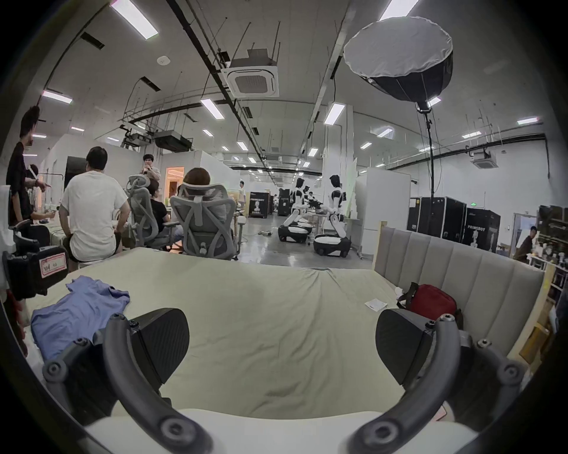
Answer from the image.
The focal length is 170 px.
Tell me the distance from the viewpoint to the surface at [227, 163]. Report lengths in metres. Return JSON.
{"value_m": 7.45}
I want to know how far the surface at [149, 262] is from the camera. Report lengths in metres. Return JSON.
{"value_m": 0.88}
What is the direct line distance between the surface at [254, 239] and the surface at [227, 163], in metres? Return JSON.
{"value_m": 5.22}
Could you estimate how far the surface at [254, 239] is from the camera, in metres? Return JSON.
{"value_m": 4.02}
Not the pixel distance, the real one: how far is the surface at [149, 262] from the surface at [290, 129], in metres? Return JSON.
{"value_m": 7.78}
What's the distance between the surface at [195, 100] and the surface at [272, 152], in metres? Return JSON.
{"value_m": 4.38}
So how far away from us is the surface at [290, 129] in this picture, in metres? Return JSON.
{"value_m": 6.92}
